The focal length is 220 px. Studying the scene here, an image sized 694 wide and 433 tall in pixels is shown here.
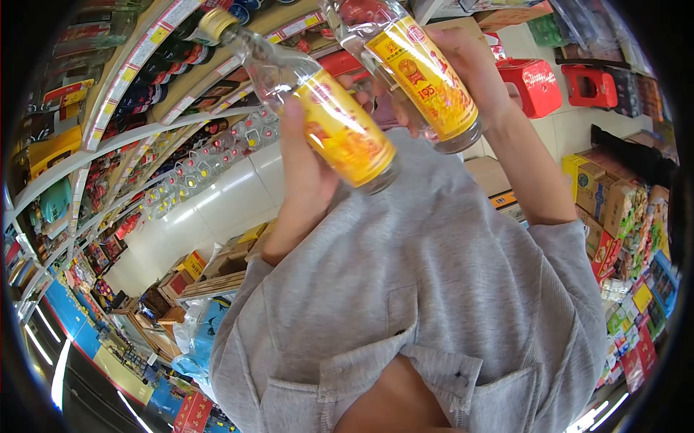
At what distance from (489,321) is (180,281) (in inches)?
97.71

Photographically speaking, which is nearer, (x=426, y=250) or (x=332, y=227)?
(x=426, y=250)

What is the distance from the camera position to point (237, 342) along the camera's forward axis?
179 millimetres

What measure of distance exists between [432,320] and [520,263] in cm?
11.0

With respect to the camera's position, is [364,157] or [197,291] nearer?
[364,157]

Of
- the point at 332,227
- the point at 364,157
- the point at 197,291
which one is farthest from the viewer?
the point at 197,291

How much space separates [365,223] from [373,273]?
0.250 feet

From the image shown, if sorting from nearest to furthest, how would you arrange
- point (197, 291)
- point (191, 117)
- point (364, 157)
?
point (364, 157), point (191, 117), point (197, 291)

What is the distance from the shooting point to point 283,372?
0.154 meters

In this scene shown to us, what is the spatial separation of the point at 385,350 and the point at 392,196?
0.651 ft

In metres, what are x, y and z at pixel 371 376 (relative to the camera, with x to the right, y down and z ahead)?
(0.018, 0.107, 0.126)

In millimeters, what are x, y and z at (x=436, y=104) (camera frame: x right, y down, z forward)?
(74, -95, 152)

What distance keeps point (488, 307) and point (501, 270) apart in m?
0.036

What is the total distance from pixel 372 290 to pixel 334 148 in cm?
12.9

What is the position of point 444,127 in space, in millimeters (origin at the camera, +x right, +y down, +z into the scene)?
(86, -81, 167)

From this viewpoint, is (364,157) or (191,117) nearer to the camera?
(364,157)

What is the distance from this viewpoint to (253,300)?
213 mm

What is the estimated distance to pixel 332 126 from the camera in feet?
0.582

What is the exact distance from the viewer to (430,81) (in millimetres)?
140

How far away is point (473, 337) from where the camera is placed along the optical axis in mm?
132

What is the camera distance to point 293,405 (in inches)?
4.83

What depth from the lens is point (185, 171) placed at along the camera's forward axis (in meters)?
1.342

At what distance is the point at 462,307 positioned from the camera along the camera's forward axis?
154 mm
